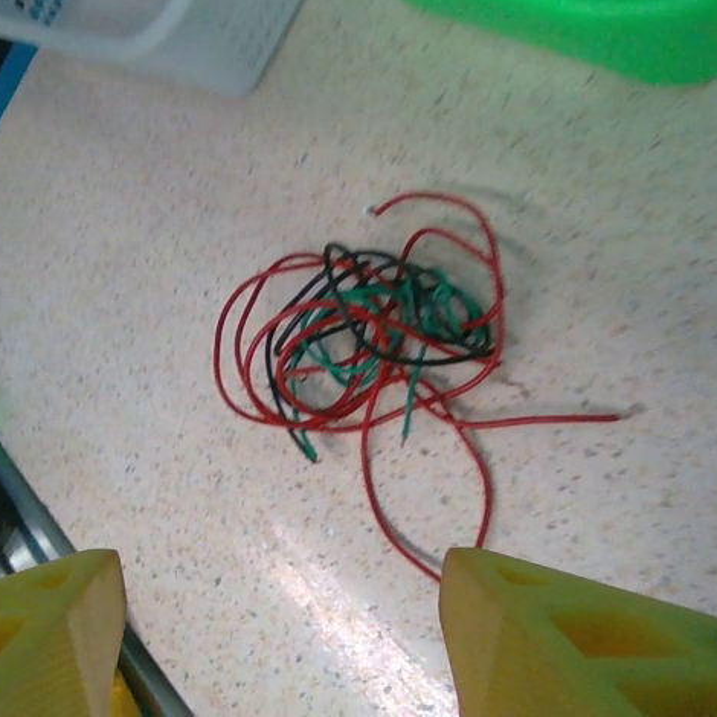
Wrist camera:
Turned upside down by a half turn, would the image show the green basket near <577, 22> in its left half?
yes
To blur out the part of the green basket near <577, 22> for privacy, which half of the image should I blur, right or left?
right
